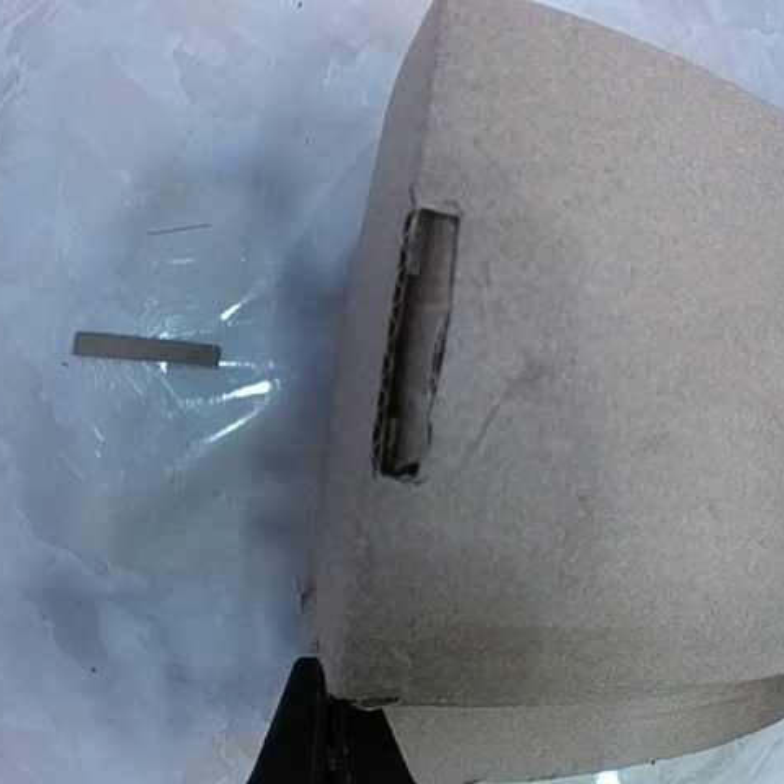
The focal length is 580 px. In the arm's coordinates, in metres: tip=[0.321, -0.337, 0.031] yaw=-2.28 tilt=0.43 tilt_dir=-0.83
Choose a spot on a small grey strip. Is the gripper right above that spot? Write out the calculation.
Small grey strip: pixel (90, 343)
Spot straight below the gripper: (319, 628)
Offset right in the image: about -0.045 m
Offset up in the image: about 0.062 m
Image right, in the arm's axes = (cos(yaw), sin(yaw)) = (cos(-2.28), sin(-2.28)) = (-0.651, -0.759)
Image up, in the arm's axes = (-sin(yaw), cos(yaw)) = (0.759, -0.651)
Move = offset right * image right + offset up * image up = -0.045 * (-0.651, -0.759) + 0.062 * (0.759, -0.651) = (0.076, -0.006) m
Target = tip + move = (0.321, -0.337) + (0.076, -0.006) = (0.397, -0.343) m
Distance to move = sqrt(0.076^2 + (-0.006)^2) = 0.076 m
Lined up (within 0.02 m)? 0.076 >= 0.02, so no
